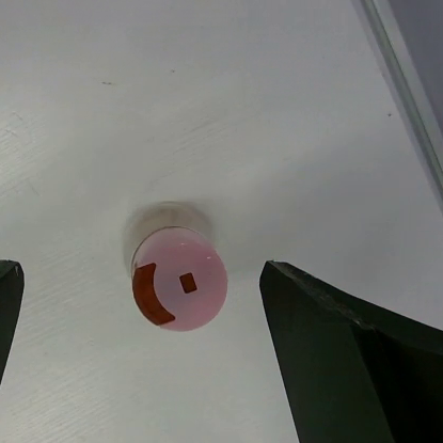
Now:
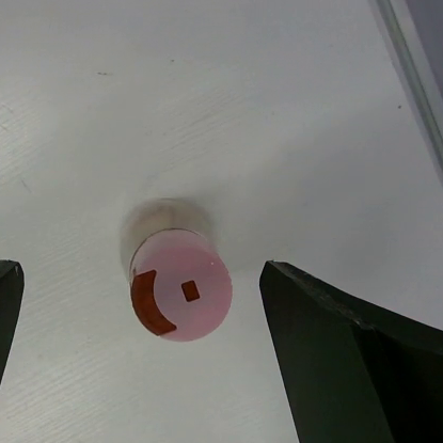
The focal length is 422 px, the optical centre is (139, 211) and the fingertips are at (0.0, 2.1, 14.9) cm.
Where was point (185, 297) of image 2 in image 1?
[183, 289]
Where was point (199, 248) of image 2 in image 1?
[197, 244]
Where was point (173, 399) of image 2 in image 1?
[173, 396]
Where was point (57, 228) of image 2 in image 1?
[61, 230]
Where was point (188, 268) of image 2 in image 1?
[186, 262]
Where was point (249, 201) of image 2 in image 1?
[248, 205]
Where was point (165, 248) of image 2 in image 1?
[165, 244]
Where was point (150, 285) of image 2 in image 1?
[150, 277]
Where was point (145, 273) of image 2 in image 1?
[146, 266]
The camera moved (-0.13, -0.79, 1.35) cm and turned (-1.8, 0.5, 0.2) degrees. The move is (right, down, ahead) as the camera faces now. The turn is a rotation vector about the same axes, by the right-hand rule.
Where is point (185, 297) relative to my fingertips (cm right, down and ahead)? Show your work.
Same point in image 1: (183, 289)
Lens distortion: small
Corrected for the turn = (183, 289) rotated by (1.8, -0.5, -0.2) degrees = (179, 275)
Shift in y = 275 - 297 = -22 px
Pixels from centre = 275 - 211 = 64 px
Depth = (focal length * move down - pixels from centre * move ahead) / shift = (422 * (-0.79) - 64 * 1.35) / (-22) = (-333.38 - 86.4) / (-22) = -419.78 / (-22) = 19.1 cm
Right of the camera = (x - centre x) * depth / focal length = (185 - 139) * 19.1 / 422 = 2.1 cm
Down from the camera = (y - centre y) * depth / focal length = (297 - 211) * 19.1 / 422 = 3.9 cm
Offset = (right, down, depth) - fingertips = (2.1, 3.9, 19.1) - (0.0, 2.1, 14.9) = (2.1, 1.8, 4.2) cm
Between the fingers? no
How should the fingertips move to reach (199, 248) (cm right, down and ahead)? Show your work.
Same point in image 1: (197, 244)
Lens distortion: small
Corrected for the turn = (197, 244) rotated by (1.8, -0.5, -0.2) degrees = (193, 230)
Shift in y = 230 - 248 = -18 px
Pixels from centre = 230 - 211 = 19 px
Depth = (focal length * move down - pixels from centre * move ahead) / shift = (422 * (-0.79) - 19 * 1.35) / (-18) = (-333.38 - 25.65) / (-18) = -359.03 / (-18) = 19.9 cm
Right of the camera = (x - centre x) * depth / focal length = (199 - 139) * 19.9 / 422 = 2.8 cm
Down from the camera = (y - centre y) * depth / focal length = (248 - 211) * 19.9 / 422 = 1.7 cm
Offset = (right, down, depth) - fingertips = (2.8, 1.7, 19.9) - (0.0, 2.1, 14.9) = (2.8, -0.4, 5.0) cm
Between the fingers? no
